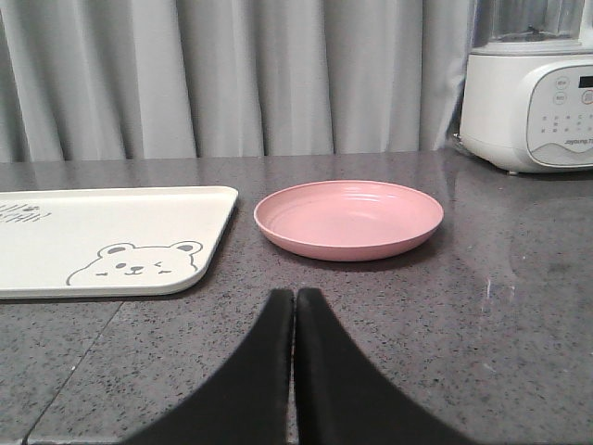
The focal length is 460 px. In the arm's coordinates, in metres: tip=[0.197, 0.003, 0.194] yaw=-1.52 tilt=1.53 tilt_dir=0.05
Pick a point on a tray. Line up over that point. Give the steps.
Tray: at (102, 241)
Where the gripper would land: below the image
Gap right in the image ≈ -0.209 m
Gap up in the image ≈ 0.341 m
Image right, in the arm's axes = (cos(yaw), sin(yaw)) = (cos(-1.52), sin(-1.52)) = (0.051, -0.999)
Image up, in the arm's axes = (-sin(yaw), cos(yaw)) = (0.999, 0.051)
Move = gap right × image right + gap up × image up = -0.209 × (0.051, -0.999) + 0.341 × (0.999, 0.051) = (0.330, 0.226) m
New position = tip + move = (0.197, 0.003) + (0.330, 0.226) = (0.527, 0.229) m
Length of the move = √(0.330² + 0.226²) = 0.400 m
Lined up before moving (within 0.02 m)? 0.400 ≥ 0.02, so no
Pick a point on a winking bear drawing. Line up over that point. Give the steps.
Winking bear drawing: at (122, 264)
Where the gripper would land: below the image
Gap right in the image ≈ -0.168 m
Gap up in the image ≈ 0.285 m
Image right, in the arm's axes = (cos(yaw), sin(yaw)) = (cos(-1.52), sin(-1.52)) = (0.051, -0.999)
Image up, in the arm's axes = (-sin(yaw), cos(yaw)) = (0.999, 0.051)
Move = gap right × image right + gap up × image up = -0.168 × (0.051, -0.999) + 0.285 × (0.999, 0.051) = (0.276, 0.182) m
New position = tip + move = (0.197, 0.003) + (0.276, 0.182) = (0.473, 0.185) m
Length of the move = √(0.276² + 0.182²) = 0.331 m
Lined up before moving (within 0.02 m)? 0.331 ≥ 0.02, so no
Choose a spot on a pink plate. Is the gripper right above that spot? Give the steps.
Pink plate: at (328, 220)
Where the gripper would land: below the image
Gap right in the image ≈ 0.035 m
Gap up in the image ≈ 0.370 m
Image right, in the arm's axes = (cos(yaw), sin(yaw)) = (cos(-1.52), sin(-1.52)) = (0.051, -0.999)
Image up, in the arm's axes = (-sin(yaw), cos(yaw)) = (0.999, 0.051)
Move = gap right × image right + gap up × image up = 0.035 × (0.051, -0.999) + 0.370 × (0.999, 0.051) = (0.371, -0.016) m
New position = tip + move = (0.197, 0.003) + (0.371, -0.016) = (0.568, -0.013) m
Length of the move = √(0.371² + (-0.016)²) = 0.371 m
Lined up (within 0.02 m)? 0.371 ≥ 0.02, so no
